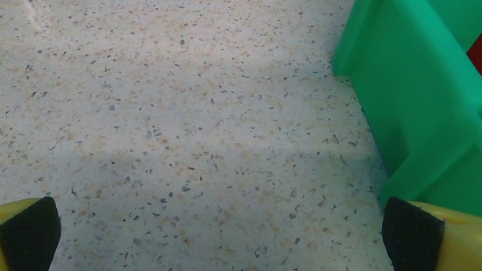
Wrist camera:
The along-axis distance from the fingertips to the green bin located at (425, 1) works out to 77mm.
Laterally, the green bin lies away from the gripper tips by 84mm to the right.
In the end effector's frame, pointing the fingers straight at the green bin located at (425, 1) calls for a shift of 84mm to the right and 43mm up.
